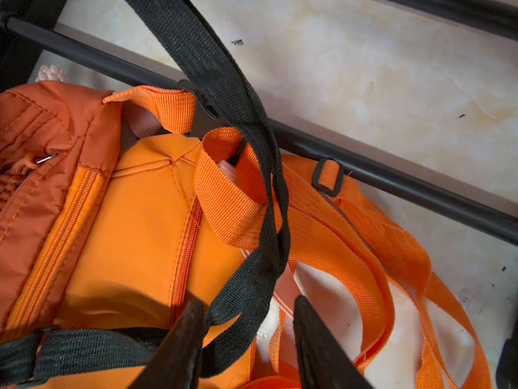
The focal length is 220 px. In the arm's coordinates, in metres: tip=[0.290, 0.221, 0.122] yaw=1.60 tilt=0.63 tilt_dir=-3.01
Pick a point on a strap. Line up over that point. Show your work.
Strap: pixel (52, 353)
Going straight down, the gripper lands at: (263, 266)
Error right in the picture ≈ -0.141 m
Error up in the picture ≈ -0.045 m
Picture right, in the arm's axes = (cos(yaw), sin(yaw)) = (cos(1.60), sin(1.60)) = (-0.029, 1.000)
Picture up, in the arm's axes = (-sin(yaw), cos(yaw)) = (-1.000, -0.029)
Move = error right · picture right + error up · picture up = -0.141 · (-0.029, 1.000) + (-0.045) · (-1.000, -0.029) = (0.049, -0.140) m
New position = tip + move = (0.290, 0.221) + (0.049, -0.140) = (0.339, 0.081) m
Length of the move = √(0.049² + (-0.140)²) = 0.148 m
Lined up already (within 0.02 m)? 0.148 ≥ 0.02, so no
